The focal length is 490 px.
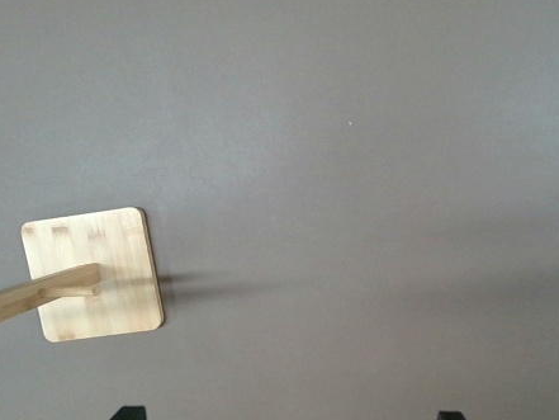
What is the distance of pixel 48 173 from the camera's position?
2.155 feet

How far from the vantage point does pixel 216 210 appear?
0.632 metres

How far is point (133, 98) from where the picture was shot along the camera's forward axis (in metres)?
0.638

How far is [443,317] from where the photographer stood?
1.982 feet

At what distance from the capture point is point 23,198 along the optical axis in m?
0.663

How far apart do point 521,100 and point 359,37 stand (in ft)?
0.688

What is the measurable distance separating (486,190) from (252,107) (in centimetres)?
30.5

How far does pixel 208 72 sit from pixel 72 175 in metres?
0.217

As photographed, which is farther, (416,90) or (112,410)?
(112,410)

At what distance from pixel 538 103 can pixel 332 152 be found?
0.254 m

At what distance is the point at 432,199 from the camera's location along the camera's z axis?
598 millimetres

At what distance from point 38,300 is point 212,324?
213 millimetres

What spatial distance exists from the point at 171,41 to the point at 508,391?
61.4cm

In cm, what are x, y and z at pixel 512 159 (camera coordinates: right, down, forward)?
(28.5, -6.2, 58.4)

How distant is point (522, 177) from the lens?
1.913 ft

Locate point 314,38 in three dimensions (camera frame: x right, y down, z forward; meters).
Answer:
(0.044, -0.204, 0.606)

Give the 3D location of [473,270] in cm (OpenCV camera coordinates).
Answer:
(24.5, 7.6, 59.6)

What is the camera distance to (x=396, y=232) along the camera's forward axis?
1.988 feet

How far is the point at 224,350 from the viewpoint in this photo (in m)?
0.642

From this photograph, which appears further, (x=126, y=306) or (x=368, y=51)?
(x=126, y=306)
